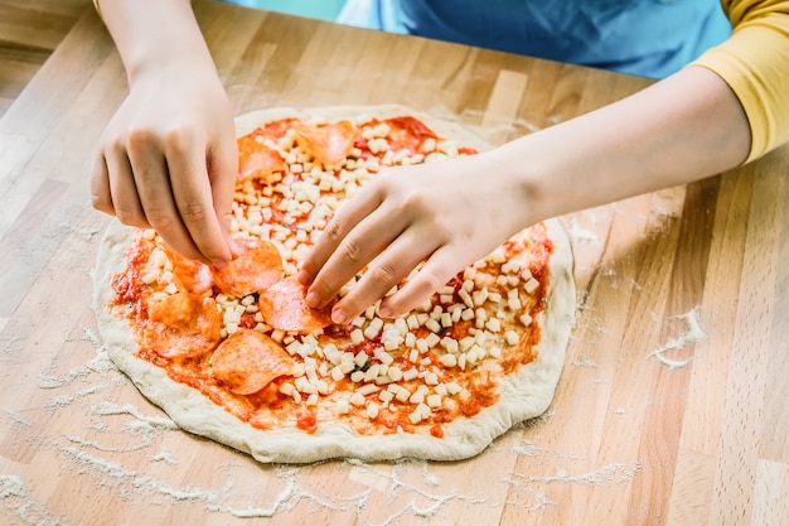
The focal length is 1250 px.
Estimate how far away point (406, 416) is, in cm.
84.0
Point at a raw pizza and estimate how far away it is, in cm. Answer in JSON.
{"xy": [309, 360], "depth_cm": 85.3}
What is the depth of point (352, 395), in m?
0.845
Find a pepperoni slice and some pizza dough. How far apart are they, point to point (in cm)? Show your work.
Pepperoni slice: pixel (250, 362), depth: about 84.3 cm
Pizza dough: pixel (339, 435), depth: about 82.8 cm
Offset in the image plane: about 7.7 cm
Depth offset = 84.3 - 82.8 = 1.5 cm
Straight-line distance = sqrt(offset in the image plane^2 + depth offset^2) = sqrt(7.7^2 + 1.5^2) = 7.8 cm
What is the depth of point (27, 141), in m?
0.959
